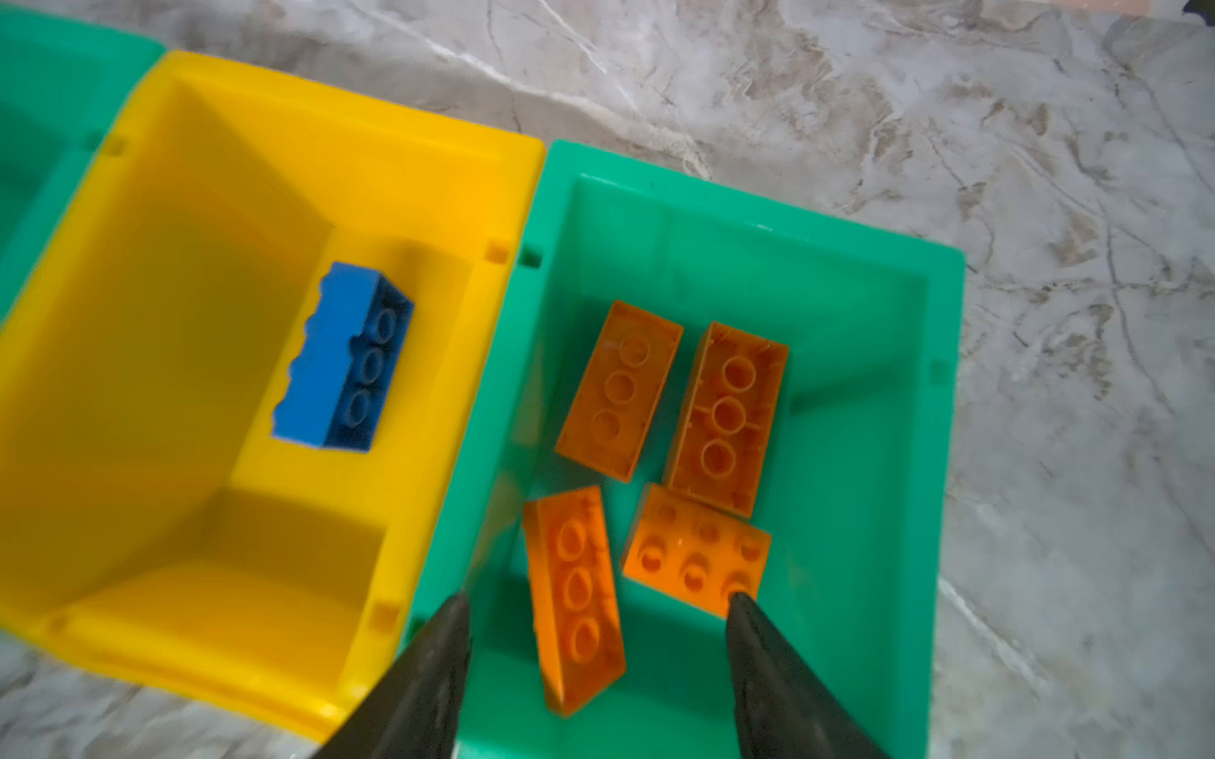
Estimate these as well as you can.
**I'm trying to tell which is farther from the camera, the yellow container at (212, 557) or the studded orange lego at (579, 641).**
yellow container

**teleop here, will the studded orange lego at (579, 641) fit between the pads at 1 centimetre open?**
Nope

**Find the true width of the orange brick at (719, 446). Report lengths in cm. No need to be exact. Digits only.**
3

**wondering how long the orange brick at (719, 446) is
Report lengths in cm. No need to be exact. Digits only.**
6

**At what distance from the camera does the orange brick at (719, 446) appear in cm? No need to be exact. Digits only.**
16

